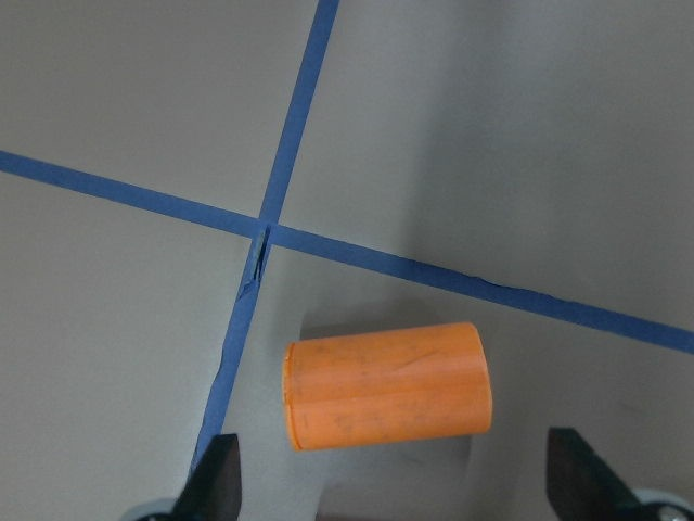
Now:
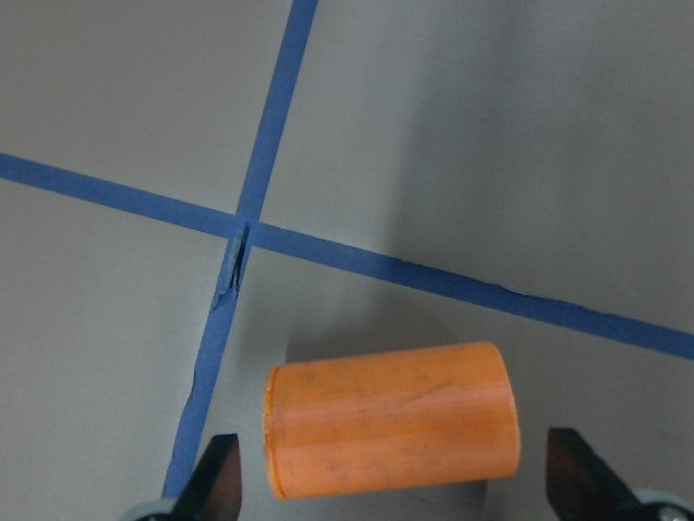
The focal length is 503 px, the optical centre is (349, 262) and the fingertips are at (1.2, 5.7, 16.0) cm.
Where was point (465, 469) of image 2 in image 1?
[448, 423]
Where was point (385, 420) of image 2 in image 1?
[382, 381]
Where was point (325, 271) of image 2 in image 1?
[336, 266]
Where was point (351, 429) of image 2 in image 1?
[354, 388]
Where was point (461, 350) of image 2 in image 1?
[445, 328]
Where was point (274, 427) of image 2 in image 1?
[292, 386]
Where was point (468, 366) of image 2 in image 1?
[450, 339]
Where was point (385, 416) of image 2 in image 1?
[381, 378]
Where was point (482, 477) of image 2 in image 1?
[462, 431]
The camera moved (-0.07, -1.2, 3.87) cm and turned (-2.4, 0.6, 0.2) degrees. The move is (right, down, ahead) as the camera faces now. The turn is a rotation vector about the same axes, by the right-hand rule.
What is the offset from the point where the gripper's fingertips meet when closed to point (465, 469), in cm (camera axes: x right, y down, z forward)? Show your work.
In image 1: (448, 423)
Lens distortion: small
Corrected for the turn = (448, 423) rotated by (2.4, -0.6, -0.2) degrees = (442, 399)
Shift in y = 399 - 469 = -70 px
Pixels from centre = 399 - 262 = 137 px
Depth = (focal length × move down - pixels from centre × move ahead) / shift = (503 × (-1.2) - 137 × 3.87) / (-70) = (-603.6 - 530.19) / (-70) = -1133.79 / (-70) = 16.2 cm
Right of the camera = (x - centre x) × depth / focal length = (465 - 349) × 16.2 / 503 = 3.7 cm
Down from the camera = (y - centre y) × depth / focal length = (469 - 262) × 16.2 / 503 = 6.7 cm
Offset = (right, down, depth) - fingertips = (3.7, 6.7, 16.2) - (1.2, 5.7, 16.0) = (2.5, 1.0, 0.2) cm
Is that point where the fingertips would close? maybe
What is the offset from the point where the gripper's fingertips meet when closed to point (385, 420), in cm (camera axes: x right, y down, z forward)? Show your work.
In image 1: (382, 381)
Lens distortion: small
Corrected for the turn = (382, 381) rotated by (2.4, -0.6, -0.2) degrees = (377, 359)
Shift in y = 359 - 420 = -61 px
Pixels from centre = 359 - 262 = 97 px
Depth = (focal length × move down - pixels from centre × move ahead) / shift = (503 × (-1.2) - 97 × 3.87) / (-61) = (-603.6 - 375.39) / (-61) = -978.99 / (-61) = 16.0 cm
Right of the camera = (x - centre x) × depth / focal length = (385 - 349) × 16.0 / 503 = 1.1 cm
Down from the camera = (y - centre y) × depth / focal length = (420 - 262) × 16.0 / 503 = 5.0 cm
Offset = (right, down, depth) - fingertips = (1.1, 5.0, 16.0) - (1.2, 5.7, 16.0) = (-0.1, -0.7, 0.0) cm
Is that point where the fingertips would close? yes
